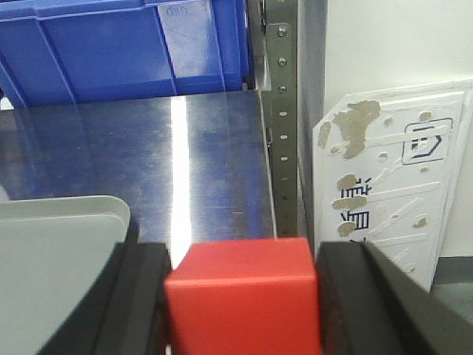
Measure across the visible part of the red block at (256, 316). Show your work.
True size ≈ 3.1 cm
Edge pixels: (171, 321), (319, 313)
Size in pixels = √((319 - 171)² + (321 - 313)²) = 148 px
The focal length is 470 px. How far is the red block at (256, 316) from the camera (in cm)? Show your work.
Depth = focal length · true size / size in pixels = 470 · 3.1 / 148 = 9.8 cm
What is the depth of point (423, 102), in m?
0.86
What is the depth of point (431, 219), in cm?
102.6
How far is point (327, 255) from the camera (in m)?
0.11
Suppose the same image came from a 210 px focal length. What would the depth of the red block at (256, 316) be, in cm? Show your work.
Depth = focal length · true size / size in pixels = 210 · 3.1 / 148 = 4.4 cm
